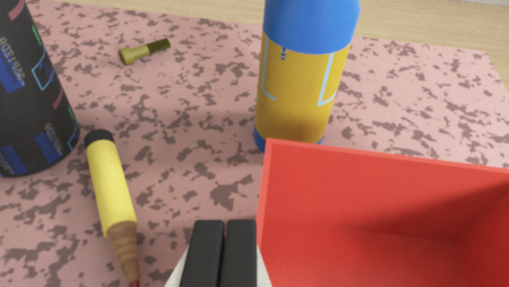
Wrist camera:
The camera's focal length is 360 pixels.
To face the bottle head-on, the hand should translate 35 mm right and 32 mm up.
Pointing the fingers straight at the bolt calls for a shift of 90 mm left and 19 mm up.
Depth aside, aligning with the spot at pixel x=385, y=261 needs a move of 86 mm right and 73 mm down.
Considering the spot at pixel x=413, y=219 and the marker, the one nearest the gripper tips turns out to be the marker.
The lateral move that lines the hand up with the spot at pixel x=469, y=87 is 209 mm right.
